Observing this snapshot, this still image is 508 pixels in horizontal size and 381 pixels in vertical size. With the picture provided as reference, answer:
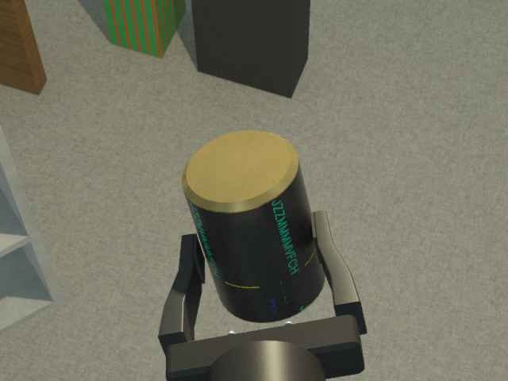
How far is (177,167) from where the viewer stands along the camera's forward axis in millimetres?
2158

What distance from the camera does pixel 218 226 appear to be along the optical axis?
72.1cm

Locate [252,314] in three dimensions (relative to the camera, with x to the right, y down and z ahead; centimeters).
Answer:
(-0.1, 8.1, 77.3)

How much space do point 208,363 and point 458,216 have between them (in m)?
1.48

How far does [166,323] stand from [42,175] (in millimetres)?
1492

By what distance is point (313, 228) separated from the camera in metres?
0.74

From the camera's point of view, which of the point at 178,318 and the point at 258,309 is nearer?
the point at 178,318

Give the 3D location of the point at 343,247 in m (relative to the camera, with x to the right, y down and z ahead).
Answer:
(0.156, 0.099, 2.072)

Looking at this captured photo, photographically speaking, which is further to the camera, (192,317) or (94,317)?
(94,317)

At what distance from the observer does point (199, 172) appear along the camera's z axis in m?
0.73

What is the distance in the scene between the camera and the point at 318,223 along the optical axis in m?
0.74

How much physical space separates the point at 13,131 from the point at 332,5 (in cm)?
66.7

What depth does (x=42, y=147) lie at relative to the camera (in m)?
2.19

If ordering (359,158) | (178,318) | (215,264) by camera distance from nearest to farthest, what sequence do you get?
1. (178,318)
2. (215,264)
3. (359,158)

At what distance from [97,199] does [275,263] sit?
1.42 m

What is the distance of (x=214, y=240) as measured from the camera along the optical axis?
0.73 metres

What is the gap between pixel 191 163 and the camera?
74.3 centimetres

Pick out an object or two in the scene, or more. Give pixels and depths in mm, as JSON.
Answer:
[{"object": "can", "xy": [255, 225], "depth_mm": 717}]
